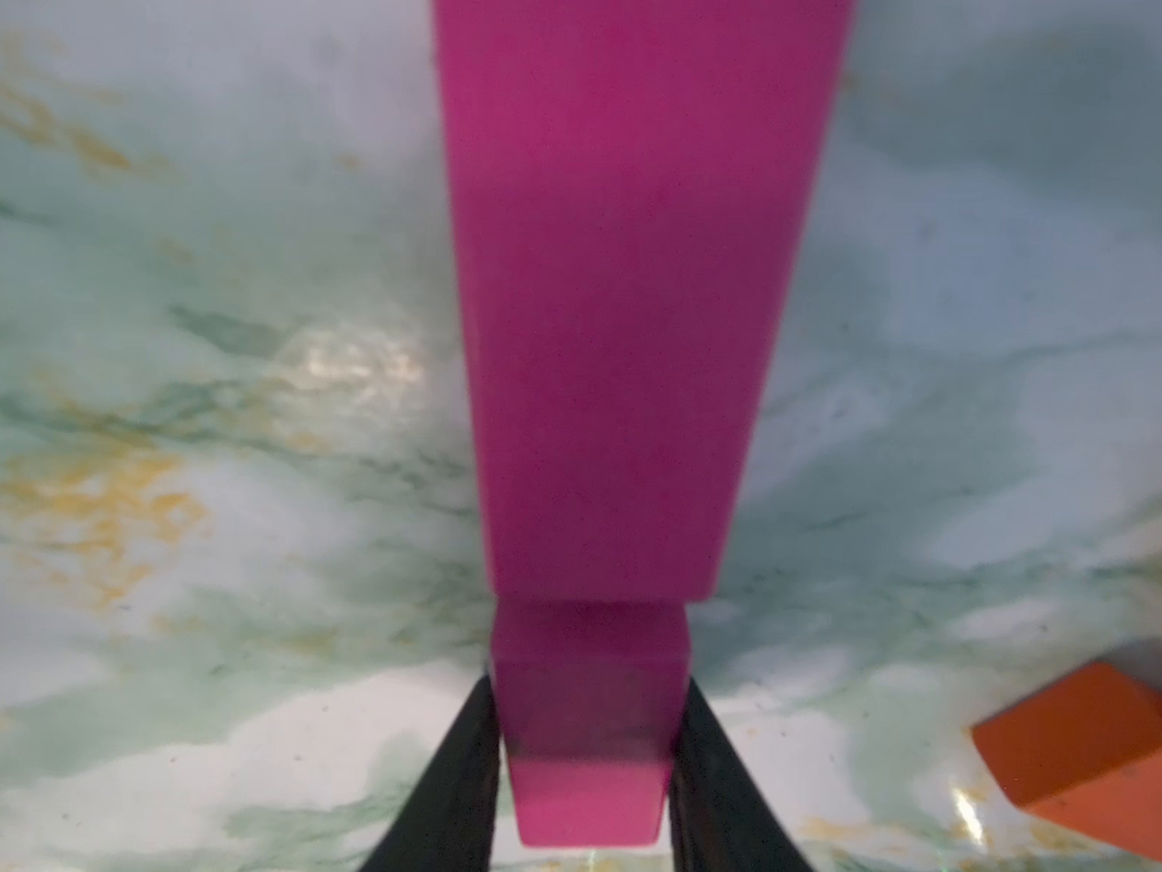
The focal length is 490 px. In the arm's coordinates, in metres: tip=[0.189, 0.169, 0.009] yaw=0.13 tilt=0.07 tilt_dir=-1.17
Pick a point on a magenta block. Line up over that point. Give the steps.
Magenta block: pixel (587, 716)
Going straight down, the gripper lands at: (570, 704)
Gap right in the image ~ 0.002 m
Gap up in the image ~ 0.018 m (as if seen from straight overhead; perspective puts the point's pixel below the landing spot)
Image right, in the arm's axes = (cos(yaw), sin(yaw)) = (cos(0.13), sin(0.13)) = (0.992, 0.130)
Image up, in the arm's axes = (-sin(yaw), cos(yaw)) = (-0.130, 0.992)
Move = gap right * image right + gap up * image up = 0.002 * (0.992, 0.130) + 0.018 * (-0.130, 0.992) = (0.000, 0.018) m
Target = tip + move = (0.189, 0.169) + (0.000, 0.018) = (0.189, 0.187) m
Distance to move = sqrt(0.000**2 + 0.018**2) = 0.018 m
Already lined up (within 0.02 m)? 0.018 < 0.02, so yes
